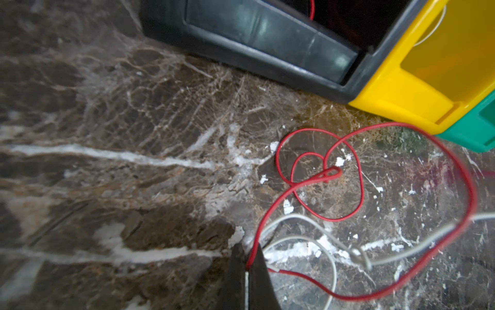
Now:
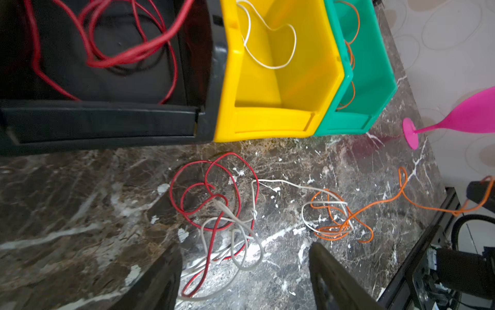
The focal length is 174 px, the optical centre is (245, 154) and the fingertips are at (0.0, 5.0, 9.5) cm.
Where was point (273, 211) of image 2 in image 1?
[374, 213]
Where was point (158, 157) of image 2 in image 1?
[275, 110]
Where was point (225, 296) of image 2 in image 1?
[320, 300]
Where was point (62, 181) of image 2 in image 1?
[186, 103]
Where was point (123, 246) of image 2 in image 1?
[232, 199]
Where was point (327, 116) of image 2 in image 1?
[468, 115]
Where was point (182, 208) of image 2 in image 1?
[292, 176]
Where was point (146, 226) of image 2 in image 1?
[255, 184]
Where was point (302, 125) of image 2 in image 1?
[438, 116]
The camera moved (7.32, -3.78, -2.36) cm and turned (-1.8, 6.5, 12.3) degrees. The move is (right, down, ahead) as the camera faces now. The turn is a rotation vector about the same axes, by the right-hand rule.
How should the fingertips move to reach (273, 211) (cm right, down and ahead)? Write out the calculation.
Match in image 1: (374, 213)
Lens distortion: small
Without the rotation = (374, 213) rotated by (1.8, -6.5, -12.3) degrees = (353, 178)
Parallax in x = 353 - 273 = 80 px
Pixels from centre = 353 - 245 = 108 px
Depth = (focal length * move right - pixels from centre * move ahead) / parallax = (174 * 7.32 - 108 * (-2.36)) / 80 = (1273.68 - (-254.88)) / 80 = 1528.56 / 80 = 19.1 cm
Right of the camera ≈ 3.1 cm
Down from the camera ≈ 5.8 cm
From the fingertips = (right, down, depth) - fingertips = (3.1, 5.8, 19.1) - (0.0, 5.0, 9.5) = (3.1, 0.8, 9.6) cm
Between the fingers? no
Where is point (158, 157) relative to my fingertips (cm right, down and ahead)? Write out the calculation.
Match in image 1: (275, 110)
Lens distortion: small
Without the rotation = (275, 110) rotated by (1.8, -6.5, -12.3) degrees = (245, 101)
Parallax in x = 245 - 158 = 87 px
Pixels from centre = 245 - 245 = 0 px
Depth = (focal length * move right - pixels from centre * move ahead) / parallax = (174 * 7.32 - 0 * (-2.36)) / 87 = (1273.68 - 0) / 87 = 1273.68 / 87 = 14.6 cm
Right of the camera = (x - centre x) * depth / focal length = (158 - 245) * 14.6 / 174 = -7.3 cm
Down from the camera = (y - centre y) * depth / focal length = (157 - 154) * 14.6 / 174 = 0.3 cm
From the fingertips = (right, down, depth) - fingertips = (-7.3, 0.3, 14.6) - (0.0, 5.0, 9.5) = (-7.3, -4.7, 5.1) cm
Between the fingers? no
